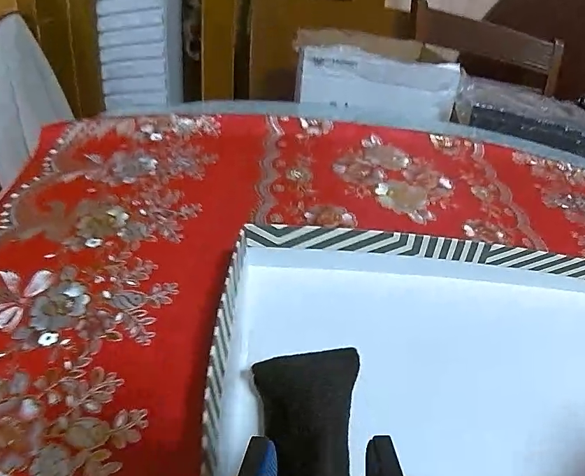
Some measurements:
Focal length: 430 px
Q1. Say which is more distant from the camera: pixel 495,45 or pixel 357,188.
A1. Pixel 495,45

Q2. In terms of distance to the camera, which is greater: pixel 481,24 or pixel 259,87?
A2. Pixel 259,87

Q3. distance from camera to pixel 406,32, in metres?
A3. Around 0.886 m

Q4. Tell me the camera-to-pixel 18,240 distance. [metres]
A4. Around 0.342 m

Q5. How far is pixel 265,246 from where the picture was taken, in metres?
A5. Around 0.301 m

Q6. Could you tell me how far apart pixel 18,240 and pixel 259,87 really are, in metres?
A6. Around 0.781 m

